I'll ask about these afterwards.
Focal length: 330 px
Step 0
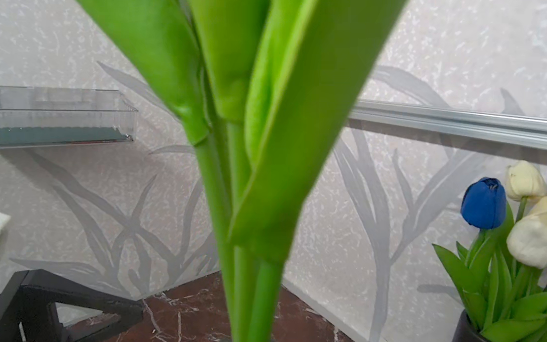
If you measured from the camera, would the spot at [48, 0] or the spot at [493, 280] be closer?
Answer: spot at [493, 280]
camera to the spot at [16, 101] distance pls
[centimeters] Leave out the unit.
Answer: 52.6
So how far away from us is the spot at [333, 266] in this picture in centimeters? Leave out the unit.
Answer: 70.0
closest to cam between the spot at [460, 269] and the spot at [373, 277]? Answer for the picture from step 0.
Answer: spot at [460, 269]
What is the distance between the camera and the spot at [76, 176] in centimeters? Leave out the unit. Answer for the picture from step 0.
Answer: 61.9
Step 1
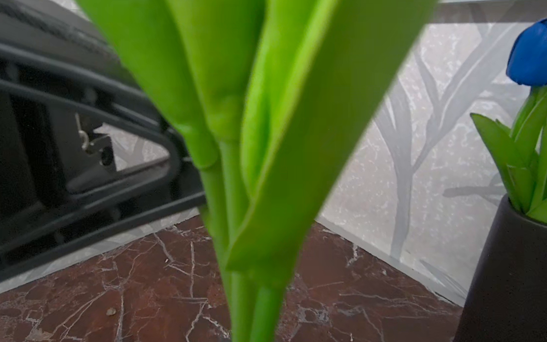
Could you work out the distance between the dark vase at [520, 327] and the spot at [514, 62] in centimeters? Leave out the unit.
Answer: 21.1
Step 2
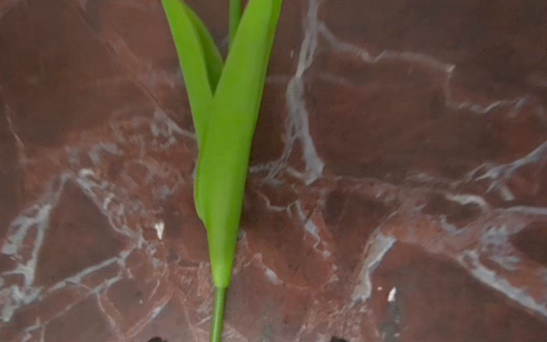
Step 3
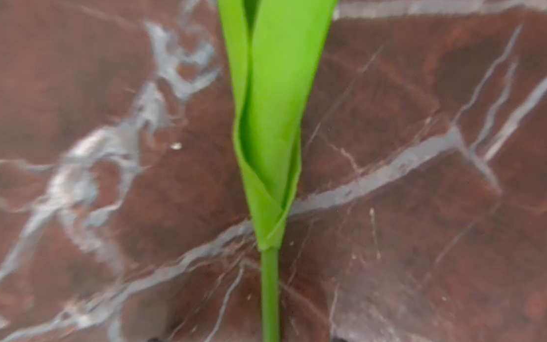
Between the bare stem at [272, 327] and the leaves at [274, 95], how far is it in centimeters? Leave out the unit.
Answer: 6.4
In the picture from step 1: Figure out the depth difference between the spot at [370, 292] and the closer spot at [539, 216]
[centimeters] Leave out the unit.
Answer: 23.2
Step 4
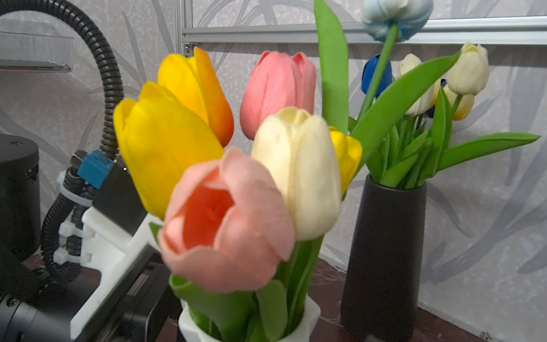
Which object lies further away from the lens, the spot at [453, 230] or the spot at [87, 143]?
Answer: spot at [87, 143]
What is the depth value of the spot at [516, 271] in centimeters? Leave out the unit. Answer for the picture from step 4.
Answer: 50.1
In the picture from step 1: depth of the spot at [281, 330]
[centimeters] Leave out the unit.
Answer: 45.5
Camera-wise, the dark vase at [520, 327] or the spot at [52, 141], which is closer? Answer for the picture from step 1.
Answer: spot at [52, 141]
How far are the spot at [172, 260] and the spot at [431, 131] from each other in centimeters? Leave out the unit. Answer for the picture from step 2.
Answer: 12.2
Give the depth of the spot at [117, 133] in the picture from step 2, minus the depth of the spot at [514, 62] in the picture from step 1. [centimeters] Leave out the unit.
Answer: -12.2
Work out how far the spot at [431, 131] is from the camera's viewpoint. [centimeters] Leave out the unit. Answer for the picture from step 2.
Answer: 14.7
